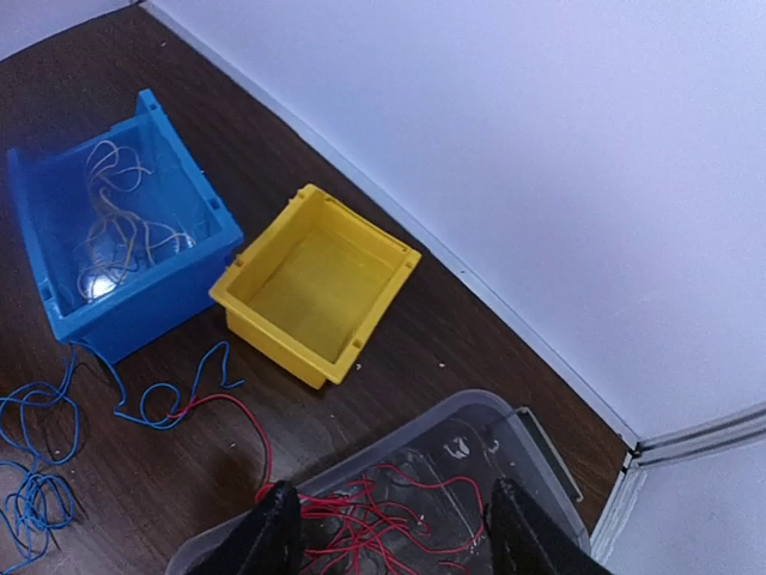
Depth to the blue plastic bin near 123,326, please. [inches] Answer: 10.4 inches.
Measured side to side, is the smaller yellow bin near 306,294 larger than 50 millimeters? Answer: Yes.
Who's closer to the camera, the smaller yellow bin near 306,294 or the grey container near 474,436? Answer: The grey container.
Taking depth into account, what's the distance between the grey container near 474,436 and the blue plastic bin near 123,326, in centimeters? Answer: 27.8 centimeters.
